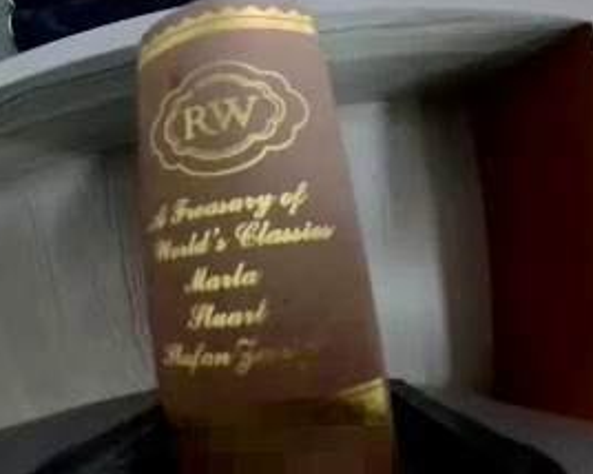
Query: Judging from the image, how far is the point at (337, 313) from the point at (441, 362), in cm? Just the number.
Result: 24.8
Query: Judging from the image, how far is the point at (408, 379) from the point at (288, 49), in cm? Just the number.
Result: 27.5
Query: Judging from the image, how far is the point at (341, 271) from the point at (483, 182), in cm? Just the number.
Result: 23.8
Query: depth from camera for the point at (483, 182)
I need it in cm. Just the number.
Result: 25.8
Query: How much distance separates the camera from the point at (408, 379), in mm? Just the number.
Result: 271
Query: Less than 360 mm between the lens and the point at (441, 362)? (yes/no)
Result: yes
